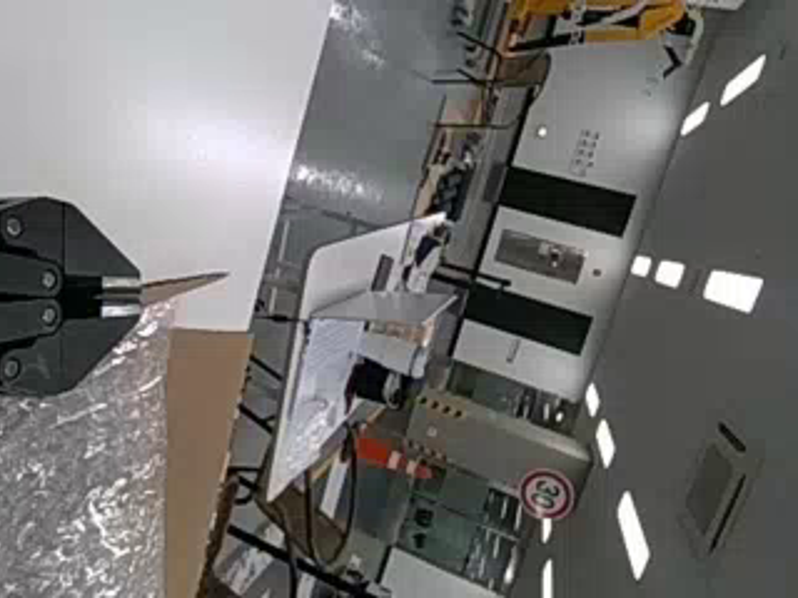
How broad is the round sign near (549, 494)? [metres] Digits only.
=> 0.43
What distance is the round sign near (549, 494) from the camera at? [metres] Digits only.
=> 4.63
